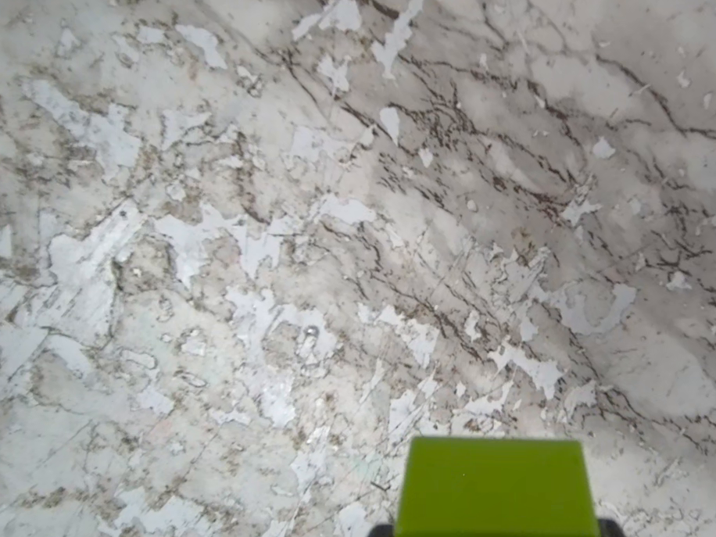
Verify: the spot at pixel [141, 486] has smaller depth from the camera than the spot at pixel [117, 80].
Nope.
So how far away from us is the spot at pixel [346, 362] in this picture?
Around 17.4 cm.
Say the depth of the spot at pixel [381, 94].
Around 15.3 cm.
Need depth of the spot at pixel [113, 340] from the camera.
Around 17.9 cm.
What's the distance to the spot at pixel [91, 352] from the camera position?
Around 18.1 cm.
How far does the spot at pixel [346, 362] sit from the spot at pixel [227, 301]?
Around 4.0 cm.
